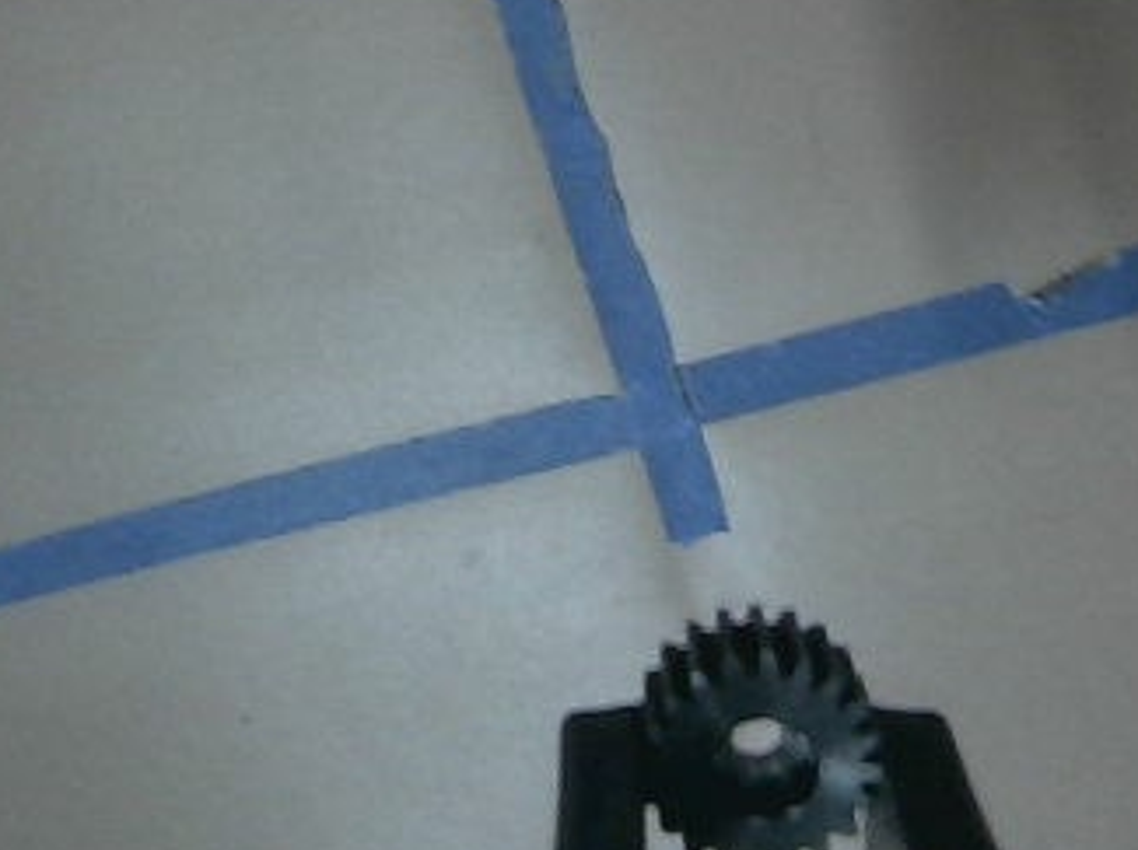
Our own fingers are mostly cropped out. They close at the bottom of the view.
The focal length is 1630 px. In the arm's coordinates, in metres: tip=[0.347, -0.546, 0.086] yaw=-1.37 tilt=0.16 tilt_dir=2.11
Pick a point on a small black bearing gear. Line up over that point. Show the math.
Small black bearing gear: pixel (754, 715)
Spot straight below the gripper: (753, 813)
Offset right in the picture ≈ 0.001 m
Offset up in the picture ≈ 0.015 m
Picture right, in the arm's axes = (cos(yaw), sin(yaw)) = (cos(-1.37), sin(-1.37)) = (0.199, -0.980)
Picture up, in the arm's axes = (-sin(yaw), cos(yaw)) = (0.980, 0.199)
Move = offset right × picture right + offset up × picture up = 0.001 × (0.199, -0.980) + 0.015 × (0.980, 0.199) = (0.015, 0.002) m
New position = tip + move = (0.347, -0.546) + (0.015, 0.002) = (0.362, -0.544) m
Length of the move = √(0.015² + 0.002²) = 0.015 m
Already lined up (within 0.02 m)? 0.015 < 0.02, so yes
